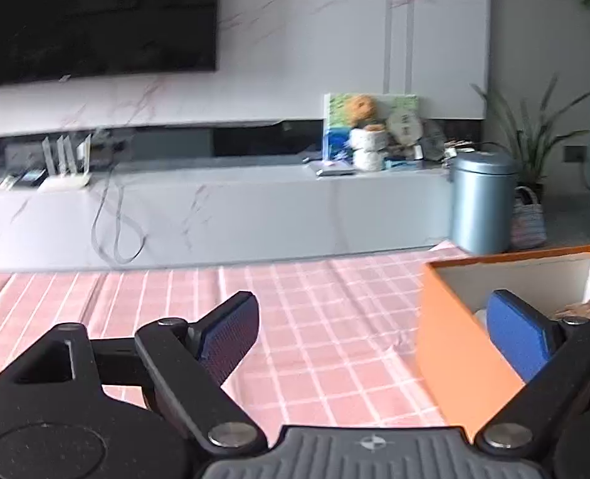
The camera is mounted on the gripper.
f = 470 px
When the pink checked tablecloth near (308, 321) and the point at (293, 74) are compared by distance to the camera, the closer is the pink checked tablecloth near (308, 321).
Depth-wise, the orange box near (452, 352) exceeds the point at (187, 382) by 26 cm.
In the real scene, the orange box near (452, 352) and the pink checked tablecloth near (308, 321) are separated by 22 cm, point to point.
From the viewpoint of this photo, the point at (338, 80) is 176 cm away.
